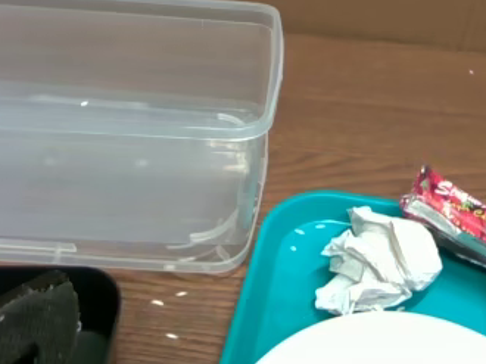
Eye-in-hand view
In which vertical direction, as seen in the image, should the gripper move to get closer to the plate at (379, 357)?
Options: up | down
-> down
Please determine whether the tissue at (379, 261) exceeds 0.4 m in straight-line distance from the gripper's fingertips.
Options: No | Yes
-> No
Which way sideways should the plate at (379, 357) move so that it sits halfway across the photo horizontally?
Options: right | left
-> left
